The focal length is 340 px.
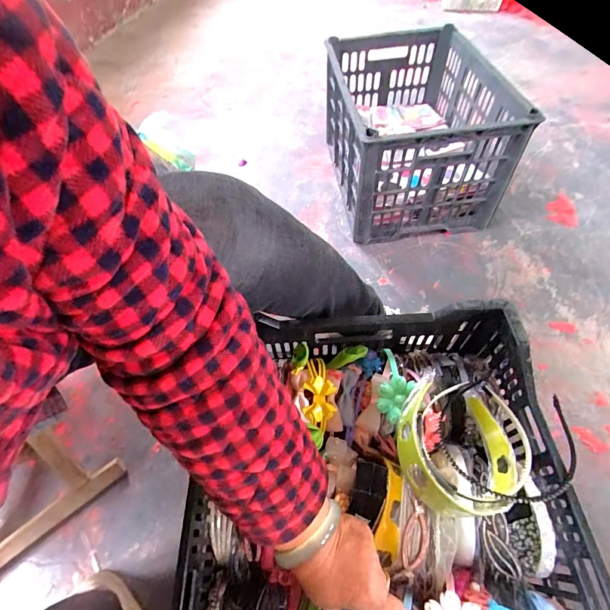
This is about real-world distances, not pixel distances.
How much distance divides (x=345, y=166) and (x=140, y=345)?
809 millimetres

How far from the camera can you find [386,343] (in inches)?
19.88

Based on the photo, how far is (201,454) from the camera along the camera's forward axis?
10.09 inches

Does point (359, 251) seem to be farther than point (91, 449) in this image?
Yes

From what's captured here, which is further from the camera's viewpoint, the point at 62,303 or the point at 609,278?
the point at 609,278

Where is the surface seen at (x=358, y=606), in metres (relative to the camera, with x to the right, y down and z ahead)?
(0.046, 0.258, 0.294)

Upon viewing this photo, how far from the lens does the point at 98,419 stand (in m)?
0.65

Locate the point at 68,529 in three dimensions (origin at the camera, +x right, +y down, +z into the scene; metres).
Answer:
(-0.369, 0.350, 0.535)

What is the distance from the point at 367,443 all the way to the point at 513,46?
5.321 ft

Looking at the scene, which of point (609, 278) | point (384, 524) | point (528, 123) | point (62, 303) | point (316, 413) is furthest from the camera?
point (609, 278)

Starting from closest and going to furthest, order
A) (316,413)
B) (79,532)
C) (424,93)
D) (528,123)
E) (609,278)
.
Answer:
(316,413), (79,532), (528,123), (609,278), (424,93)

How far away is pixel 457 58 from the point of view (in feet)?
2.82

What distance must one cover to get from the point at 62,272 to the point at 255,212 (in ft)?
0.60

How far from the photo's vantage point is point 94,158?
0.15 m

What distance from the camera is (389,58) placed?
92.0 centimetres

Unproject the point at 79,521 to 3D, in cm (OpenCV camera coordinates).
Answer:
(-35.5, 34.1, 54.1)

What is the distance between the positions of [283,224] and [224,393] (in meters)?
0.19

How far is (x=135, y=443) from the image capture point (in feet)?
2.02

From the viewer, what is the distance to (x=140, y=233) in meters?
0.18

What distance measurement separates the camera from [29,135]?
0.424ft

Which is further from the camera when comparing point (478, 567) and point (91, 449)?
point (91, 449)

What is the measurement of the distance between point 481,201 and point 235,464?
0.78m

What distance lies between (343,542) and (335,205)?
2.564 feet
